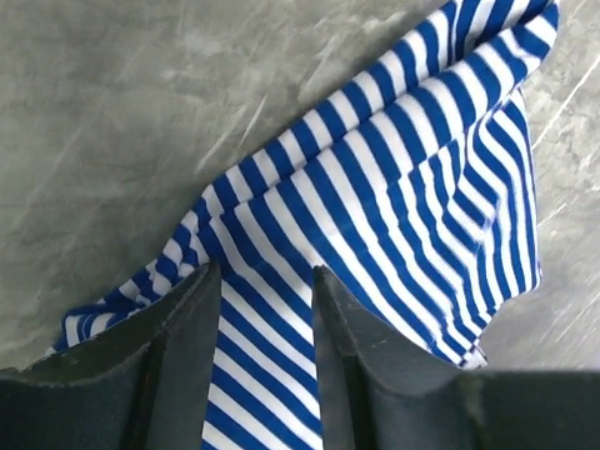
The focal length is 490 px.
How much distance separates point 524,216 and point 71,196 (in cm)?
19.0

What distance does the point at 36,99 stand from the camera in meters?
0.106

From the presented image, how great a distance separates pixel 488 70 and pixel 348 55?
1.84 inches

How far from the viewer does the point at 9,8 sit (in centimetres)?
9.6

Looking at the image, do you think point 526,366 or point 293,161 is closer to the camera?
point 293,161

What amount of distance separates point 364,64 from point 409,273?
8.4 cm

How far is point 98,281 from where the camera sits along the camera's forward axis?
137 mm

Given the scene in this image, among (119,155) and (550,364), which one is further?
(550,364)

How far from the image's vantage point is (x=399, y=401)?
43mm

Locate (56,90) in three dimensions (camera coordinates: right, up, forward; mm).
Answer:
(-55, 30, 108)

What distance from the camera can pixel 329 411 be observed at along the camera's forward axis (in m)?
0.096

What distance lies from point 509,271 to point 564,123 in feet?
0.300

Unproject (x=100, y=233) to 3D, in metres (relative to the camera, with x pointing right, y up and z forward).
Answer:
(-0.054, -0.002, 0.131)

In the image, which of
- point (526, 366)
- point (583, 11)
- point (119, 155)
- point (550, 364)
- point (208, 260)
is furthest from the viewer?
point (550, 364)

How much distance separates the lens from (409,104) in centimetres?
15.5

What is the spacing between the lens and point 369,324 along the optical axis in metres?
0.098

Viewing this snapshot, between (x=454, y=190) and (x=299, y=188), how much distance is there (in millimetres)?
77

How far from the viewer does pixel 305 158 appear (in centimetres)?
15.2

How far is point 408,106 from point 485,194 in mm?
69

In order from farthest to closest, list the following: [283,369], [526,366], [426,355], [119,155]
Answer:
[526,366] > [283,369] > [119,155] > [426,355]

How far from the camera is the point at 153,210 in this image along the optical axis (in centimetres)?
13.8

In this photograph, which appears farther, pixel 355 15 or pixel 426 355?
pixel 355 15

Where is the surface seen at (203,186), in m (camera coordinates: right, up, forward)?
(-0.029, 0.011, 0.144)
